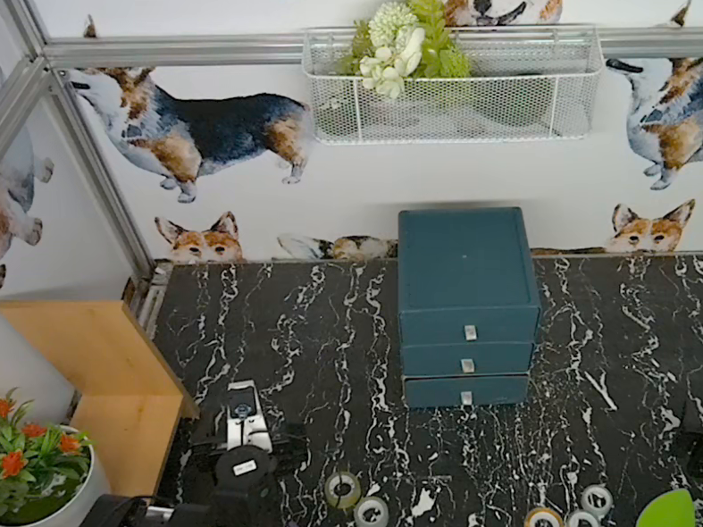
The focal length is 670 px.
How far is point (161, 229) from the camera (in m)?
1.213
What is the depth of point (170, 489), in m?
0.946
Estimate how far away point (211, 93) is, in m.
1.020
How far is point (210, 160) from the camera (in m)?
1.107
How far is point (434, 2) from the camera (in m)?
0.781
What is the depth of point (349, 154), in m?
1.115
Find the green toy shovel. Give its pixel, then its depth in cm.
(666, 526), 91.6 cm
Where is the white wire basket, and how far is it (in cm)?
(523, 85), 86.2 cm
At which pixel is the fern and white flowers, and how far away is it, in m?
(396, 43), 0.807 m
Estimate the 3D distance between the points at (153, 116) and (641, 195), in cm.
81.5
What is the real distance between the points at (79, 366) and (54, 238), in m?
0.192
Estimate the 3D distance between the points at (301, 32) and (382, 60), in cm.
15.4
